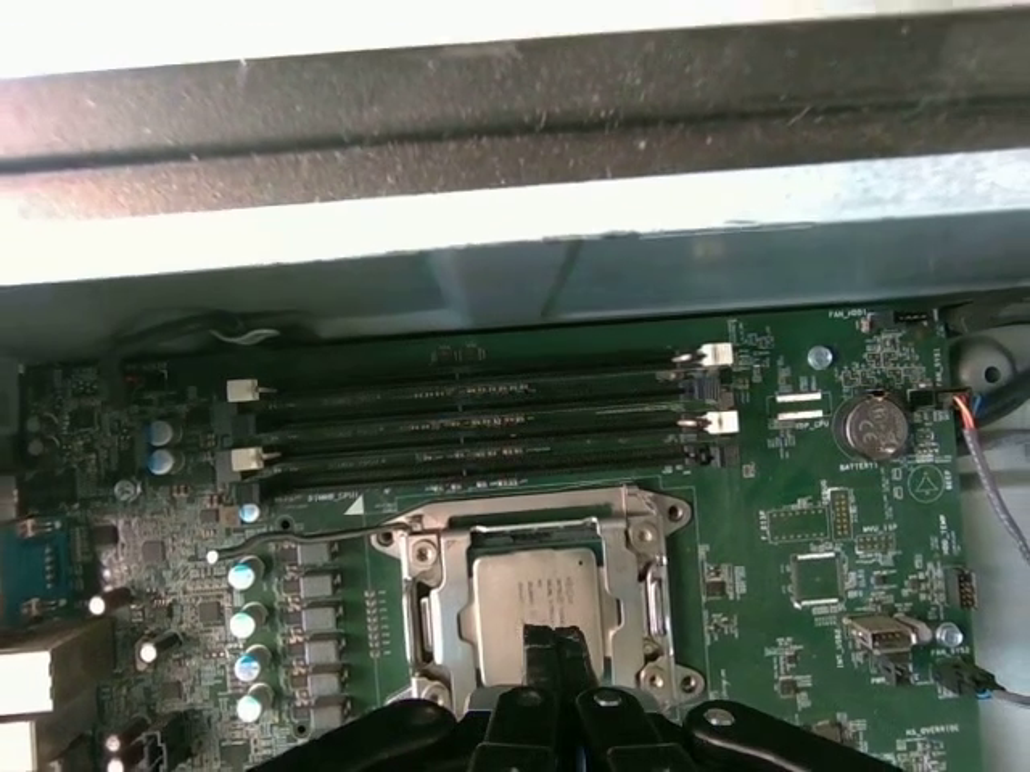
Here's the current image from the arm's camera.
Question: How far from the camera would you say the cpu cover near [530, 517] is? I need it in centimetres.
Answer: 20.4 cm

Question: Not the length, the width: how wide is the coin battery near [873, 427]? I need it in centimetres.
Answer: 2.4 cm

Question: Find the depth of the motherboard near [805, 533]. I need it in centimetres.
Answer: 20.8 cm

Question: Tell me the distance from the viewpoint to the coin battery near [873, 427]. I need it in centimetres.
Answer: 20.3 cm

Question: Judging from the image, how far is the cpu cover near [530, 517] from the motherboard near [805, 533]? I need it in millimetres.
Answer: 91 mm

